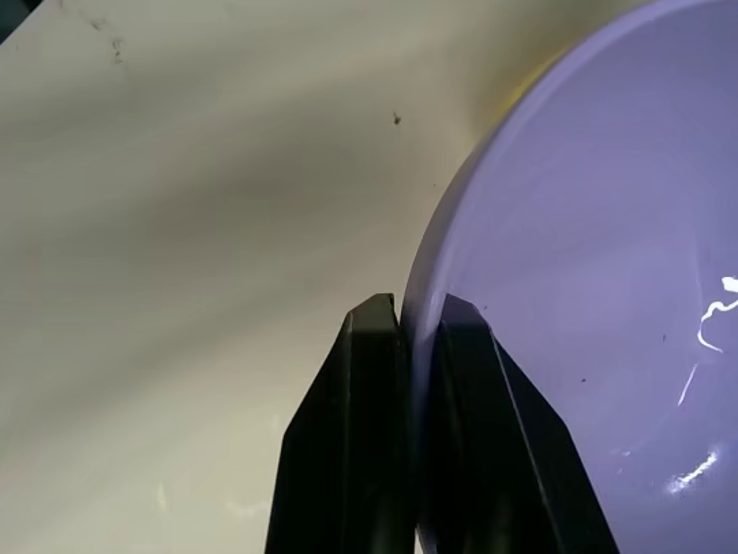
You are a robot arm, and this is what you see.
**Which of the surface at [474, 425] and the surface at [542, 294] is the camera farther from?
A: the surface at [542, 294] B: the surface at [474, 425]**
A

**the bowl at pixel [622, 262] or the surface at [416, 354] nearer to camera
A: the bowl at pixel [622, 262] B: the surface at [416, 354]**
B

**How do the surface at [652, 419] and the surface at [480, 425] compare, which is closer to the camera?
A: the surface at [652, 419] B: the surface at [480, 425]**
B

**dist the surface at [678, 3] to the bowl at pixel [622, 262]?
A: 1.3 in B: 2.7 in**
B

